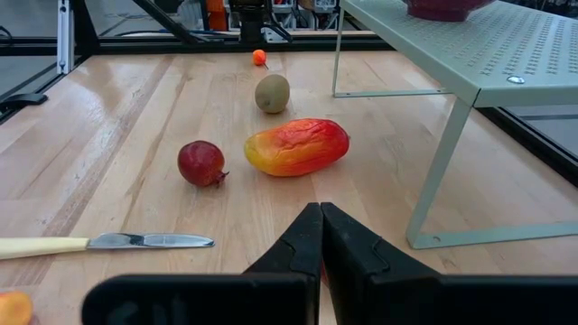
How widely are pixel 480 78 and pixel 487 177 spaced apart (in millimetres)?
213

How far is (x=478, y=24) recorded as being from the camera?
30.1cm

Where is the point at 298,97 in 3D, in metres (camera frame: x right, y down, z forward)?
(0.013, -0.115, 0.507)

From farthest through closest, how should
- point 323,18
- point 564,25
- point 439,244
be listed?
point 323,18 > point 564,25 > point 439,244

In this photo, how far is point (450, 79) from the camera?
0.19 metres

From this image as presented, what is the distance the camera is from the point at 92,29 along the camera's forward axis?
0.63 metres

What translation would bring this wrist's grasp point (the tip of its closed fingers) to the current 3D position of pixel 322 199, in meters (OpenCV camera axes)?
(0.023, 0.021, 0.202)

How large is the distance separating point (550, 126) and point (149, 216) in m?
0.53

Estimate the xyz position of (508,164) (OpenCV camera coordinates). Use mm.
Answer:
(277, 2, 368)

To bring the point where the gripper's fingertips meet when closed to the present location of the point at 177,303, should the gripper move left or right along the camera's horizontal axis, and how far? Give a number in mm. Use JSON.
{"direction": "left", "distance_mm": 24}

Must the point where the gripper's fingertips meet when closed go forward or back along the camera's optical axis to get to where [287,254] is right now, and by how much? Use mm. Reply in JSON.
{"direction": "back", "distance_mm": 44}

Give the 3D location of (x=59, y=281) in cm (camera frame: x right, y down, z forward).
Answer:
(-18.7, 9.5, 23.2)

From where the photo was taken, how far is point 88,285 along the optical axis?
0.753 ft

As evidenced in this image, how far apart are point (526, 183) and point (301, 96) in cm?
34.2

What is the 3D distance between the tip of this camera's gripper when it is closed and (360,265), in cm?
4.8

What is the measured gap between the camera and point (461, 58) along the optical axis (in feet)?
0.70

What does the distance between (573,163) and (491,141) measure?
92 mm

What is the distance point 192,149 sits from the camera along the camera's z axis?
0.31 meters

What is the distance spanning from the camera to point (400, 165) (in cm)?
36.1

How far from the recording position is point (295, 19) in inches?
89.03

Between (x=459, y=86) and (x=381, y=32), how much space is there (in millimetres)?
135

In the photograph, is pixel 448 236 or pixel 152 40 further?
pixel 152 40

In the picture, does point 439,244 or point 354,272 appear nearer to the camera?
point 354,272

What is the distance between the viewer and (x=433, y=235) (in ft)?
0.91

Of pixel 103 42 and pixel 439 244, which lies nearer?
pixel 439 244

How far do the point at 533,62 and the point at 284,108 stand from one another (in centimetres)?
32.2

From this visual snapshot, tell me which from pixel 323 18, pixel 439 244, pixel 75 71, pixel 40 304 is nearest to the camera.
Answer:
pixel 40 304
